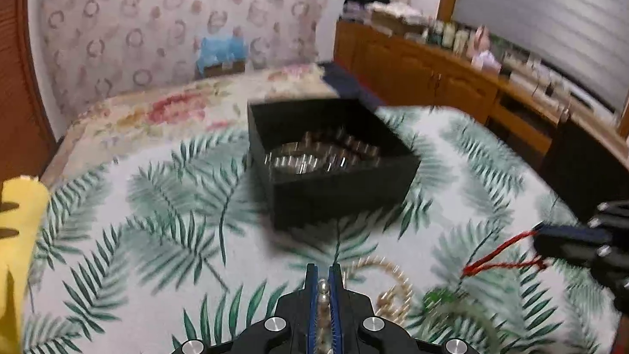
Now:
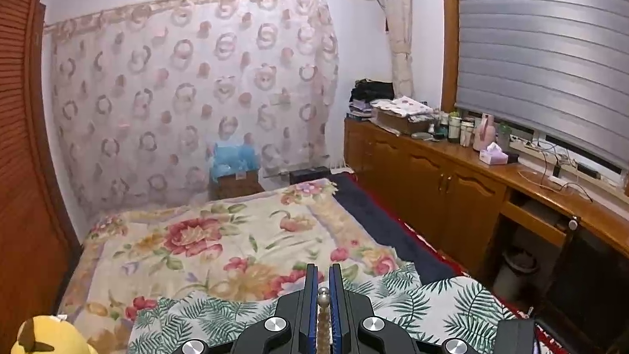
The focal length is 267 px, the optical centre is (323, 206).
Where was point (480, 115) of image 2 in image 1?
[476, 29]
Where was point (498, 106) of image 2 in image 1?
[496, 26]
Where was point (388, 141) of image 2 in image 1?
[380, 42]
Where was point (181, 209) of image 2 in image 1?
[165, 90]
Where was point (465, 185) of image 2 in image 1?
[455, 84]
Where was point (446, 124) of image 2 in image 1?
[440, 32]
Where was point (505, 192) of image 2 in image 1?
[496, 95]
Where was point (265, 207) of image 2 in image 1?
[251, 83]
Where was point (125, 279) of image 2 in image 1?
[104, 150]
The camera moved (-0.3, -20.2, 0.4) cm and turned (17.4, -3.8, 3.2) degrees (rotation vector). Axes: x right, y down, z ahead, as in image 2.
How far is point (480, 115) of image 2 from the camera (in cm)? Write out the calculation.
Same point in image 1: (476, 29)
Lens distortion: too large to triangulate
Depth ≈ 158.5 cm
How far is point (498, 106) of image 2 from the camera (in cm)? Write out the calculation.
Same point in image 1: (496, 26)
Lens distortion: too large to triangulate
Depth ≈ 141.0 cm
